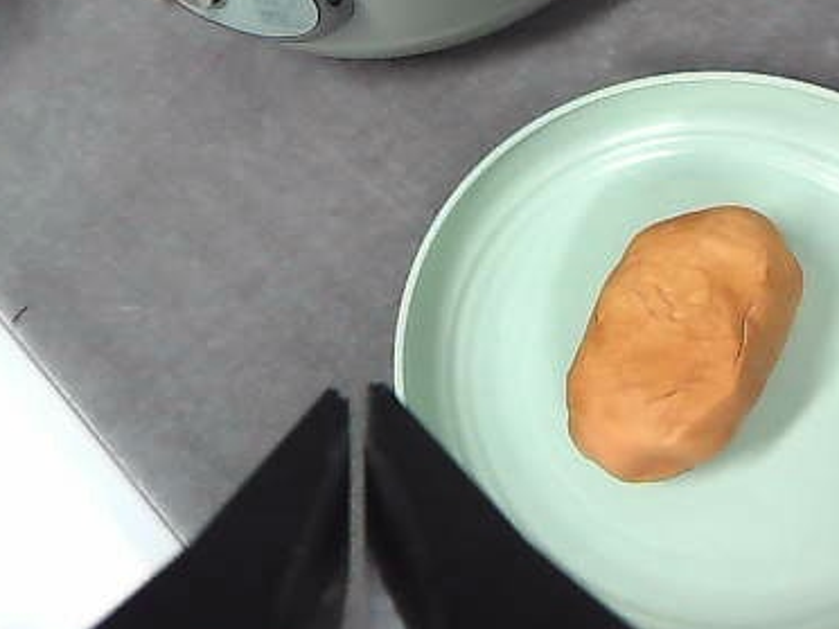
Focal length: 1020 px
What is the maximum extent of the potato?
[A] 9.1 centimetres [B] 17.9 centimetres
[A] 9.1 centimetres
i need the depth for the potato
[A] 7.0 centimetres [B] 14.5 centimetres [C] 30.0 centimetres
[C] 30.0 centimetres
